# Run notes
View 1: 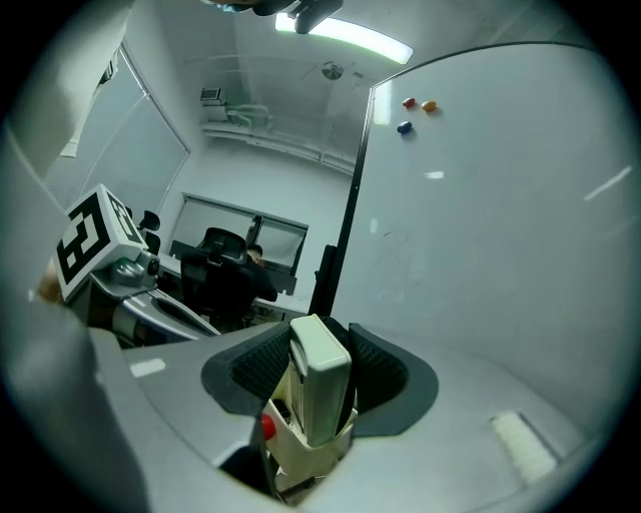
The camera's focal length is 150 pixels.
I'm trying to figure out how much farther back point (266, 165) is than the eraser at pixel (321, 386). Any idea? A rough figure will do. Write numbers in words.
two hundred eight centimetres

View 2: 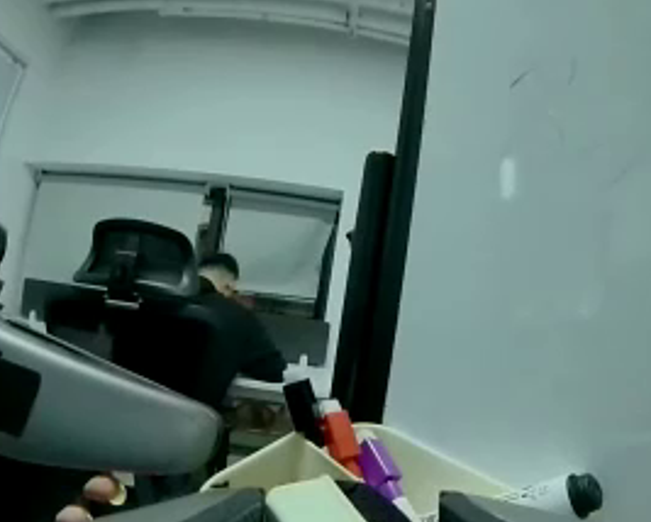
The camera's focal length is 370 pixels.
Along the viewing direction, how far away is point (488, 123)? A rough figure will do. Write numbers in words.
seventeen centimetres

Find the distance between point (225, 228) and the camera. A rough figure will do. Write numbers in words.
two hundred thirty-eight centimetres

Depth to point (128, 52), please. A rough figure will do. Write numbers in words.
two hundred twenty-nine centimetres

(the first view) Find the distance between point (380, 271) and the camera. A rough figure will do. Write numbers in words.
eighteen centimetres

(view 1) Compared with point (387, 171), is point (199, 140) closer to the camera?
no

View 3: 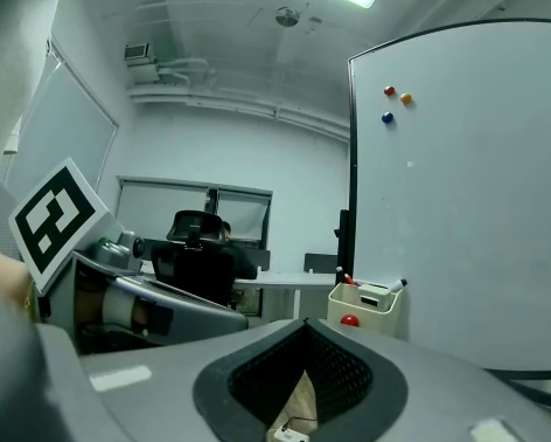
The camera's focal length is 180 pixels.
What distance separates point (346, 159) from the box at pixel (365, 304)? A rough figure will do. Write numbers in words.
two hundred sixty-eight centimetres

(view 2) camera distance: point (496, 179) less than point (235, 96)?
yes

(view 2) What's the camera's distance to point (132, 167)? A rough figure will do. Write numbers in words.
two hundred twenty-three centimetres

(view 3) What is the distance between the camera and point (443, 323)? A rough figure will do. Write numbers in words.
nineteen centimetres

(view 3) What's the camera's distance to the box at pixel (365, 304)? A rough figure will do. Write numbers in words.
twenty-four centimetres

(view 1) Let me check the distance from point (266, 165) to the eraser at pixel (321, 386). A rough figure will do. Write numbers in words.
two hundred sixty-seven centimetres

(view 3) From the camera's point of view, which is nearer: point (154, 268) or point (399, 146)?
point (399, 146)

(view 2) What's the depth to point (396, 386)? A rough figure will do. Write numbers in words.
nineteen centimetres

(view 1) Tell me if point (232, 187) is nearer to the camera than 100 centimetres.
no

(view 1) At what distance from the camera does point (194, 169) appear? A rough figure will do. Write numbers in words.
one hundred ninety-five centimetres

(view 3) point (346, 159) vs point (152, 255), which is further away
point (346, 159)

